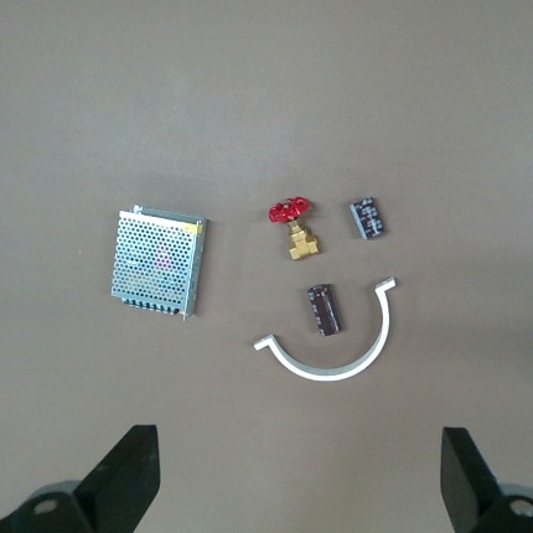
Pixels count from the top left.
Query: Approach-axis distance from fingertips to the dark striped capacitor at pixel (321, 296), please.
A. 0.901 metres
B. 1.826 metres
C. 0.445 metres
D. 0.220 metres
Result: C.
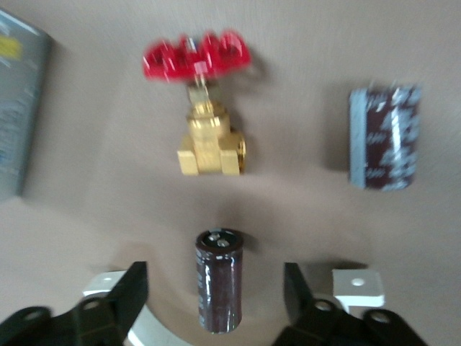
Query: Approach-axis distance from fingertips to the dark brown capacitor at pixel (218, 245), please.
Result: 0.009 metres.
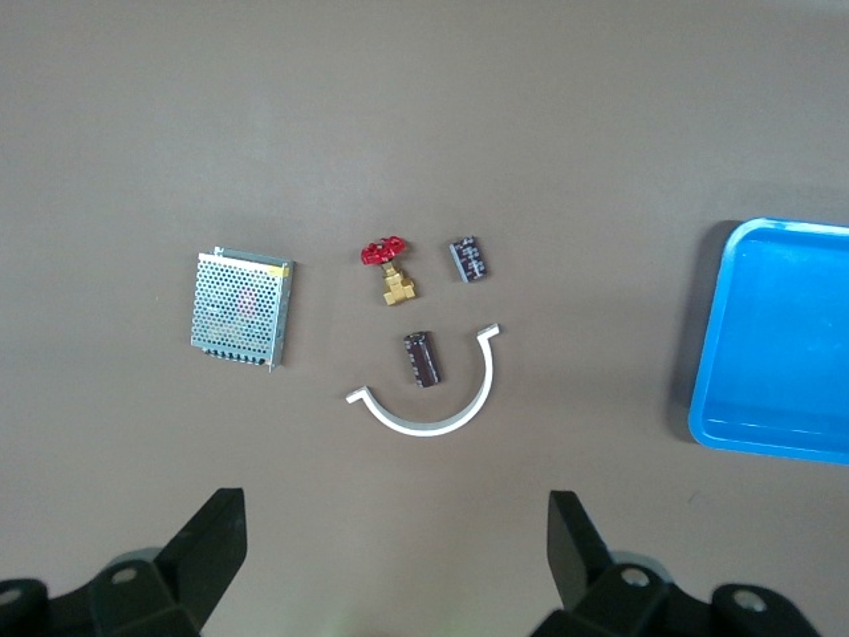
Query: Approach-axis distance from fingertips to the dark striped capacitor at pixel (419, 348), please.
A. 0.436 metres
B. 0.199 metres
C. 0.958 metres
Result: A.
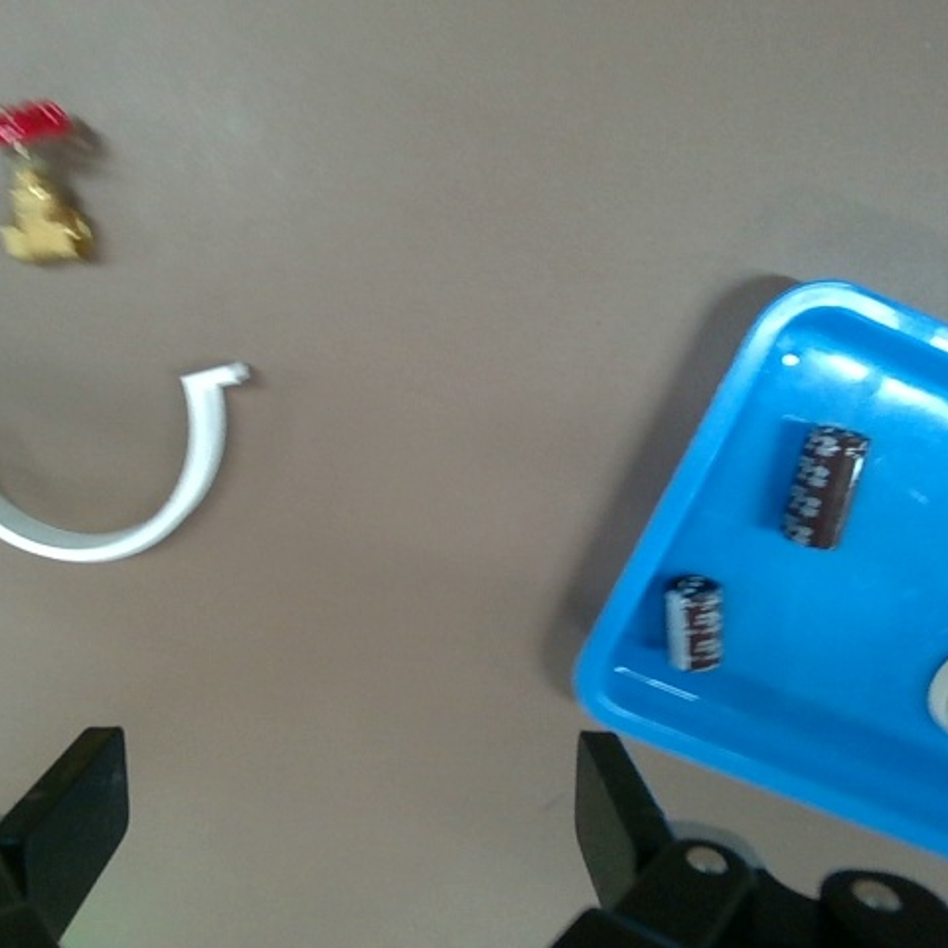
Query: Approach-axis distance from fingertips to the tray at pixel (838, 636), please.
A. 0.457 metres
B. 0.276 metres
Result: B.
